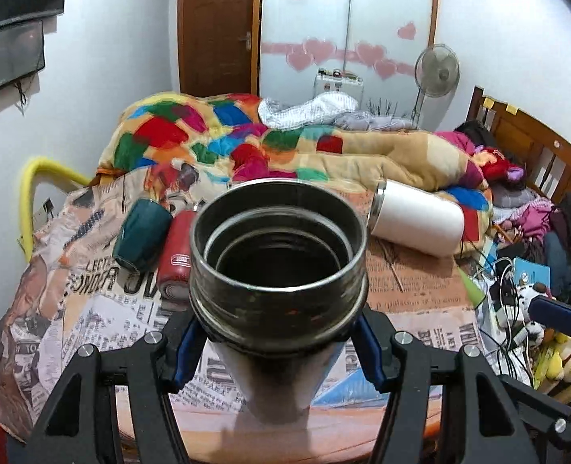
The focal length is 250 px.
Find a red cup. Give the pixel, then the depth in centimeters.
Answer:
(176, 257), 24.7 centimeters

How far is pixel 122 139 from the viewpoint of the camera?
0.629 meters

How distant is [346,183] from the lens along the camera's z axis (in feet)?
2.054

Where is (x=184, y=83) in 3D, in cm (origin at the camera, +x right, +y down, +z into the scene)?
(-113.2, -167.3, 225.5)

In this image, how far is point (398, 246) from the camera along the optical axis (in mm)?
347

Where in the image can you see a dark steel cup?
(279,289)

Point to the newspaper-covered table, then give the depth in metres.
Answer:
(420,285), 0.298 metres

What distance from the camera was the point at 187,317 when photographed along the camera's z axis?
0.087 metres

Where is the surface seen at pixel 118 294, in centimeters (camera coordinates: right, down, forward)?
(-22.1, 8.5, 26.6)

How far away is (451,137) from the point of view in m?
1.101

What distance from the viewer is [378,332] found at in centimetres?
7.8

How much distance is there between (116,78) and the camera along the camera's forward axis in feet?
4.102

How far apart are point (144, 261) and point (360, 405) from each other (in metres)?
0.300

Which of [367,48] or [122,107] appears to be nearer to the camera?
[122,107]

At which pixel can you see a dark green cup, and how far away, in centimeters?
(142, 235), 27.5 centimeters

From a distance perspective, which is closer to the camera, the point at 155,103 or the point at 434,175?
the point at 434,175

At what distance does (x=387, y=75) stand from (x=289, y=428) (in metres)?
2.330

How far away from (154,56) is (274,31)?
120.5 centimetres

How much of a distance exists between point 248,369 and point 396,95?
2362 millimetres

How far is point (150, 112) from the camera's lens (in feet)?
2.210

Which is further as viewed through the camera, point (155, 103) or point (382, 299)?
point (155, 103)
